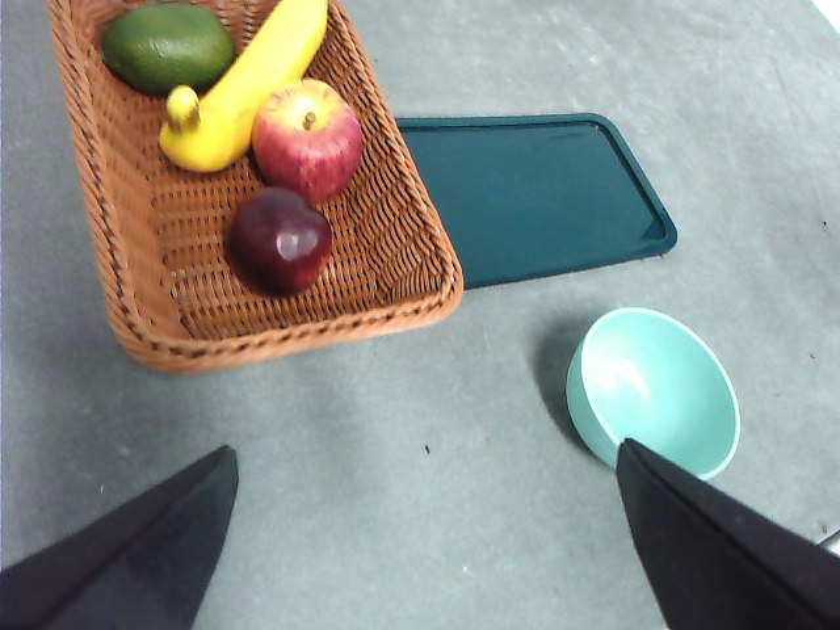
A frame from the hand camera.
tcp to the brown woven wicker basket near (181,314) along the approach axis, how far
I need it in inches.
Around 8.9 in.

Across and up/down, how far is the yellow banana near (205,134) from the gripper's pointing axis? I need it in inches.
Left by 5.1 in, up by 1.9 in.

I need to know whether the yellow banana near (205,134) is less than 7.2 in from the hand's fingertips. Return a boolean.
False

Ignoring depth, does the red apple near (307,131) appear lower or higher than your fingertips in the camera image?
Higher.

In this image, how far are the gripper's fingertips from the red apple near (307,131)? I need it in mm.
Around 293 mm.

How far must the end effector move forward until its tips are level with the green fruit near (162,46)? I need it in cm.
Around 31.5 cm.

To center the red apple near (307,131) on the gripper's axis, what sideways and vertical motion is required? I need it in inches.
Left by 3.0 in, up by 1.9 in.

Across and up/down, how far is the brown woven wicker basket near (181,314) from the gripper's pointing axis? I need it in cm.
Left by 14.8 cm, down by 5.2 cm.

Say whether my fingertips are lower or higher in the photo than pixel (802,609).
Higher.

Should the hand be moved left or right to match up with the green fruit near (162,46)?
Left.

